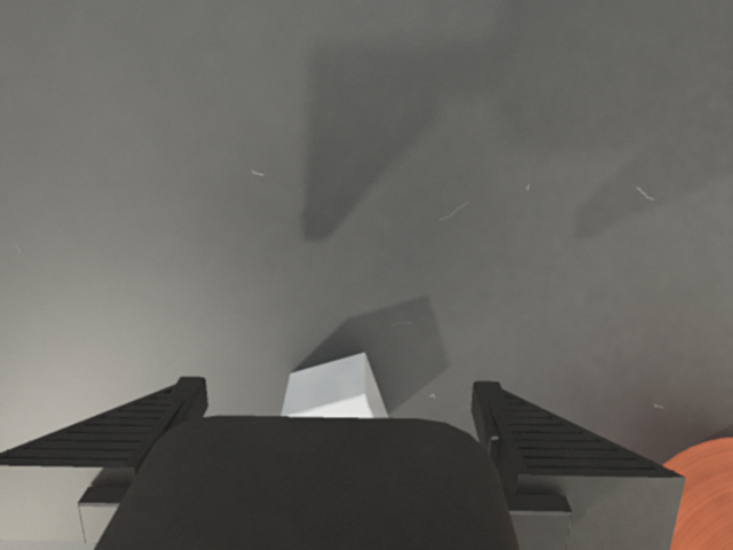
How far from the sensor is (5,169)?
198mm

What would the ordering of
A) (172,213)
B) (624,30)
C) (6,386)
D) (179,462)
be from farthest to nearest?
(6,386) → (172,213) → (624,30) → (179,462)

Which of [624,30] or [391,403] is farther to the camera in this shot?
[391,403]

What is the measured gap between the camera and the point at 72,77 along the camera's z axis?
18.8cm

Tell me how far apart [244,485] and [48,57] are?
6.11 inches

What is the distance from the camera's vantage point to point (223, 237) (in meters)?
0.207

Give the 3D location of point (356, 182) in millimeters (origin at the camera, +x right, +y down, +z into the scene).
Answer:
(-3, -30, 200)

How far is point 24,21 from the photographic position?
0.182 metres

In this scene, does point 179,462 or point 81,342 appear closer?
point 179,462

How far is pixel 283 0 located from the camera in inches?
7.11

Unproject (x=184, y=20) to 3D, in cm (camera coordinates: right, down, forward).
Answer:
(-5.4, -7.6, 18.2)

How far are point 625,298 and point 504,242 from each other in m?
0.049

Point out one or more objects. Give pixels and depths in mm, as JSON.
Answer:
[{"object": "block", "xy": [335, 391], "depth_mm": 204}]

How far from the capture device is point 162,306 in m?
0.216

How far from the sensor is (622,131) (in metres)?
0.195

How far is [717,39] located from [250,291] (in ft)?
0.553

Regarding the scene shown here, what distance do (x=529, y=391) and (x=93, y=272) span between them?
0.163m

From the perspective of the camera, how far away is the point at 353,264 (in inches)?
8.30
